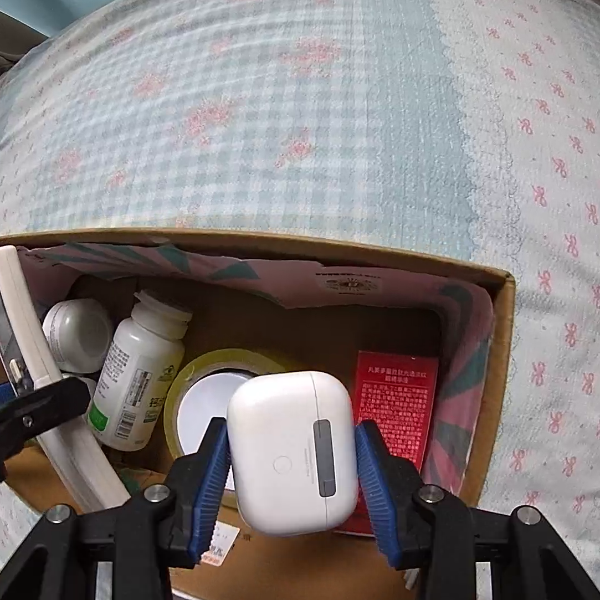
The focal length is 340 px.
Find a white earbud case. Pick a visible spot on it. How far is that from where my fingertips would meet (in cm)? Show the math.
Where the fingertips would meet: pixel (292, 435), depth ≈ 12.9 cm
White earbud case: pixel (291, 427), depth ≈ 10.6 cm
Forward = object depth - fingertip depth = 10.6 - 12.9 = -2.3 cm
Right of the fingertips ≈ 0.0 cm
Down from the fingertips ≈ -0.9 cm
Total distance = sqrt(forward^2 + right^2 + down^2) = sqrt((-2.3)^2 + 0.0^2 + (-0.9)^2) = 2.5 cm
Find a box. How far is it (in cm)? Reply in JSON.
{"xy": [310, 583], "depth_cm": 14.0}
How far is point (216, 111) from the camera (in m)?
0.23
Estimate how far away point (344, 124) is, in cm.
20.1
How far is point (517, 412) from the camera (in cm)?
18.2
